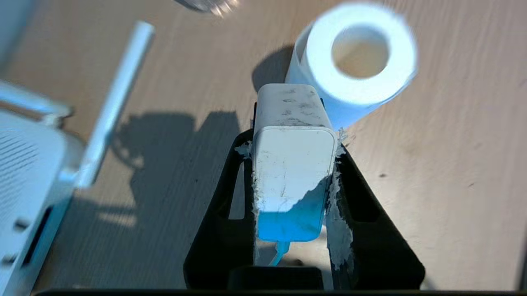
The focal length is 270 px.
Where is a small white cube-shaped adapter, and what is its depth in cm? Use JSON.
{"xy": [295, 137], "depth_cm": 9.1}
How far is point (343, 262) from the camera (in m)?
0.078
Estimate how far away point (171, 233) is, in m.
0.264
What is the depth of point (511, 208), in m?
0.266
